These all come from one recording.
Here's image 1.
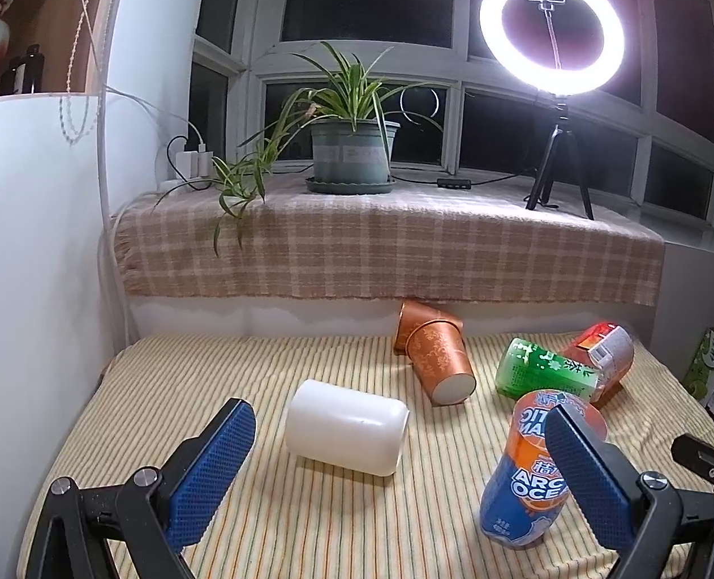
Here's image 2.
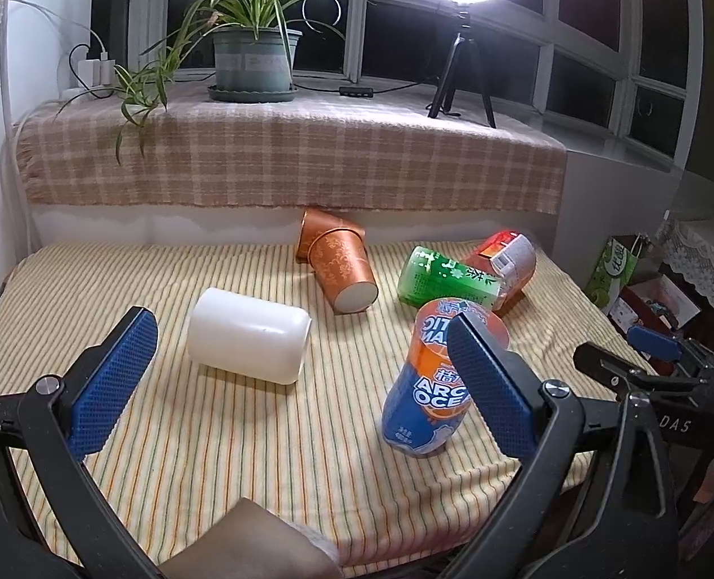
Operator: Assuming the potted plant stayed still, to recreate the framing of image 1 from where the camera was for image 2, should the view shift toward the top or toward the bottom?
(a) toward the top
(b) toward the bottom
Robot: (a)
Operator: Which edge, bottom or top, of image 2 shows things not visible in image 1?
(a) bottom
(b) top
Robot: (a)
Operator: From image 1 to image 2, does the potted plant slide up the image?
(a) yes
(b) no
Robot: (a)
